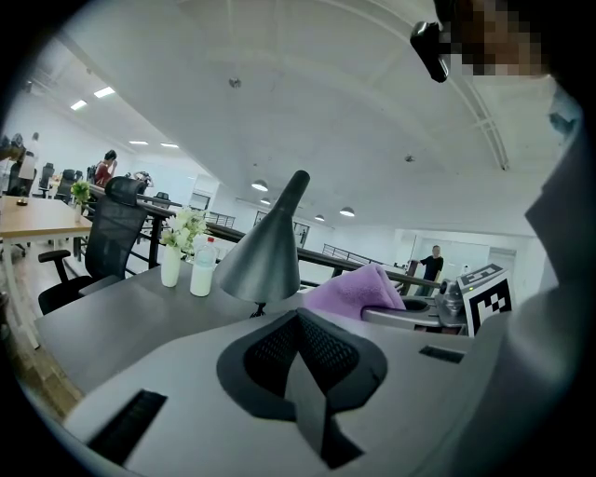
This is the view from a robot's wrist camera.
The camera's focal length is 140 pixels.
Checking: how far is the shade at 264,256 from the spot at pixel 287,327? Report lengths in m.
Roughly 0.125 m.
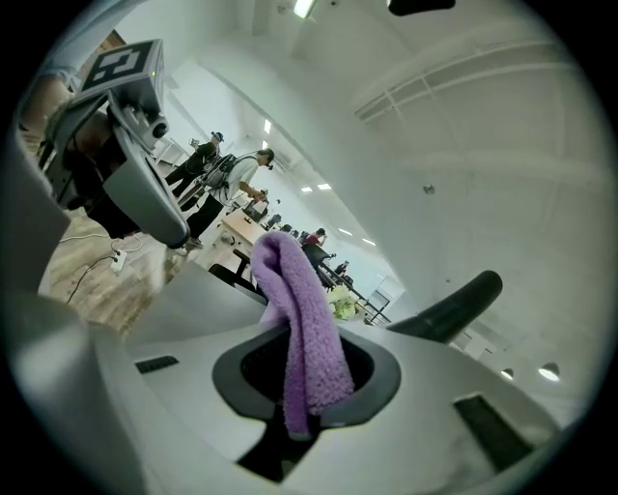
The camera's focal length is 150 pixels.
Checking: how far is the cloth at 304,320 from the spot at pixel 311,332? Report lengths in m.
Roughly 0.008 m.
